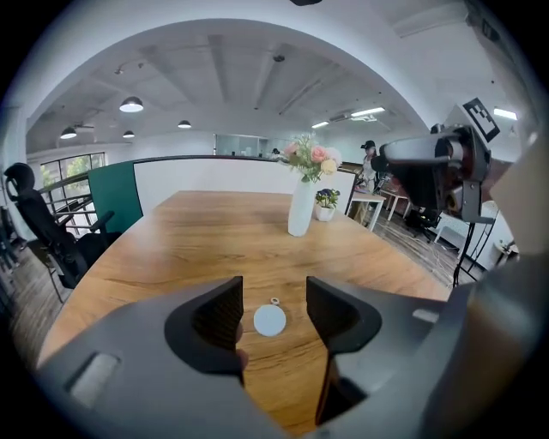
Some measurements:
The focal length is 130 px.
From where the picture was taken, pixel x=322, y=225 is about 534mm away.
Ranking pixel x=357, y=123 and pixel x=230, y=305 by depth, the farther comes out as pixel x=357, y=123.
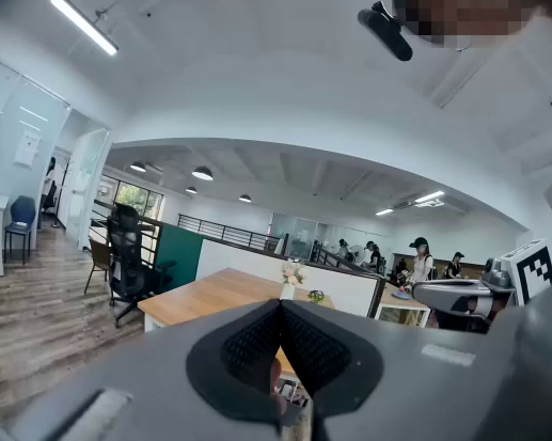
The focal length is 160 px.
From where the picture was taken, pixel x=340, y=304 is about 1350mm away.
Ranking pixel x=320, y=226 and pixel x=201, y=94 by depth, the farther comes out as pixel x=320, y=226.
